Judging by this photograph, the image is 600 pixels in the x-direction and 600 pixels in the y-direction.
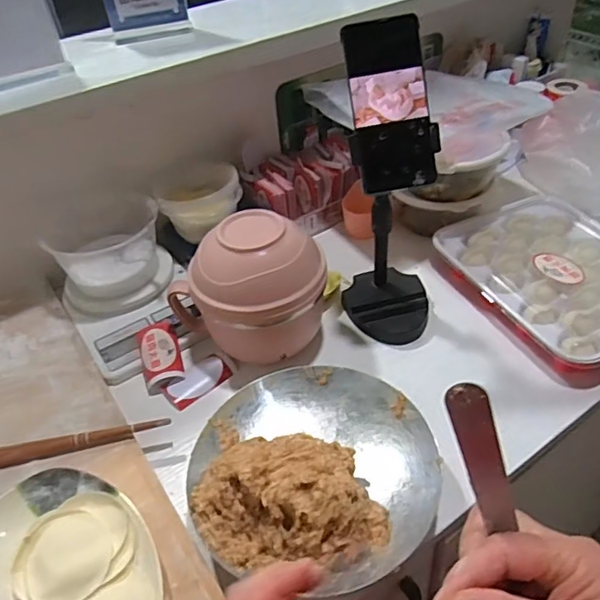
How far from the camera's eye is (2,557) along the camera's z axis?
18.41 inches

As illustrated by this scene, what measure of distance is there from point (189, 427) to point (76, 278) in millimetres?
249

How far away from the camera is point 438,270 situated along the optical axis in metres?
0.747

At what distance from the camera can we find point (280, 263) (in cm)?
57.9

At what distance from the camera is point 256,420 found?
0.556 metres

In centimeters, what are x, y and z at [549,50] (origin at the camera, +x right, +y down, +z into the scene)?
(49.5, -49.3, 106.5)

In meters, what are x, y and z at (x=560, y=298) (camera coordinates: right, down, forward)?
(0.310, -0.002, 0.646)

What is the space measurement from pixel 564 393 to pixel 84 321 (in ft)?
1.875

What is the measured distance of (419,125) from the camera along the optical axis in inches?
20.47

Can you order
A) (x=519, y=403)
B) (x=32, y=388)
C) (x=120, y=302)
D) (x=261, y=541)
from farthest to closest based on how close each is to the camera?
1. (x=120, y=302)
2. (x=32, y=388)
3. (x=519, y=403)
4. (x=261, y=541)

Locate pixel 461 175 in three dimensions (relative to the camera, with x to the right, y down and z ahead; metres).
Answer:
(0.209, -0.161, 0.702)

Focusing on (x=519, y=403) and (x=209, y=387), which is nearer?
(x=519, y=403)

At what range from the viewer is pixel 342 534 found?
455mm

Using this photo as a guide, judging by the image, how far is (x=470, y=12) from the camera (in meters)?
0.938

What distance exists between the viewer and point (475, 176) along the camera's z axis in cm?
70.2

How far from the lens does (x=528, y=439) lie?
1.796ft

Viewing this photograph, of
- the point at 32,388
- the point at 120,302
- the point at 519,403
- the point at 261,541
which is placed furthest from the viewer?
the point at 120,302

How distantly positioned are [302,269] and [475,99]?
39.0 centimetres

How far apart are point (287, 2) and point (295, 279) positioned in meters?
0.524

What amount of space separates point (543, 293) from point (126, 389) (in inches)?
20.17

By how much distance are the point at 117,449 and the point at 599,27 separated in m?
1.972

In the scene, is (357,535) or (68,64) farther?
(68,64)

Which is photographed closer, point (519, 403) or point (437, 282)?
point (519, 403)
